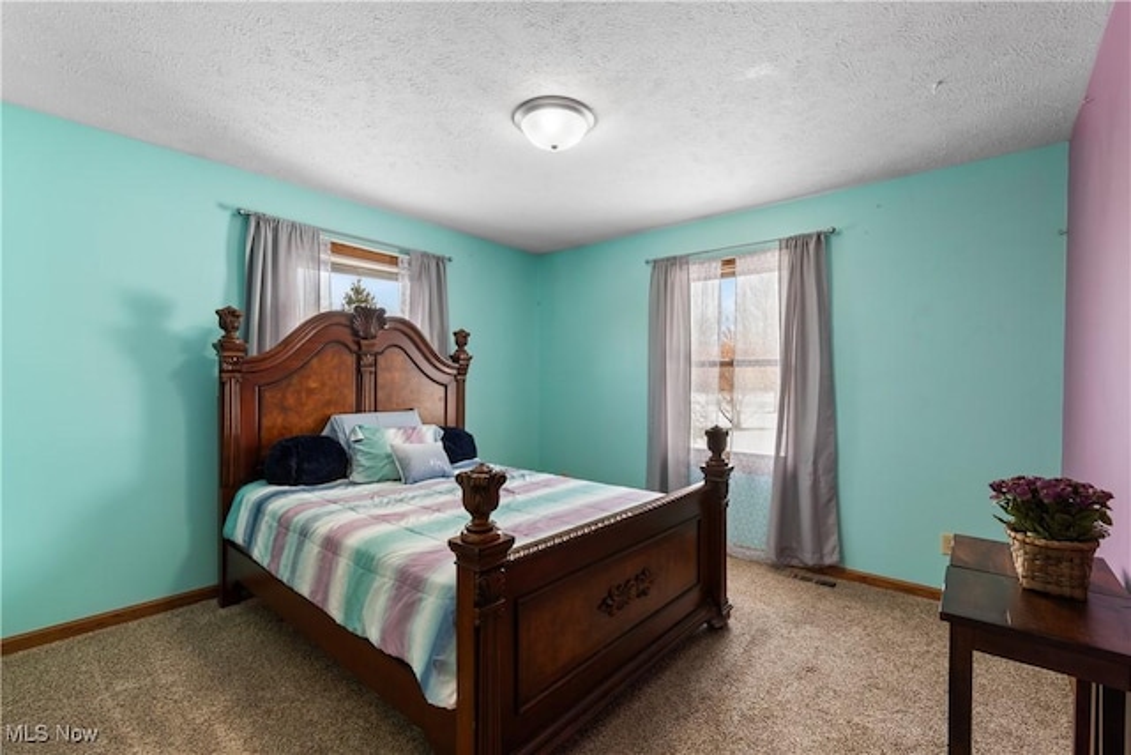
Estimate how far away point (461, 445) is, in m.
3.62
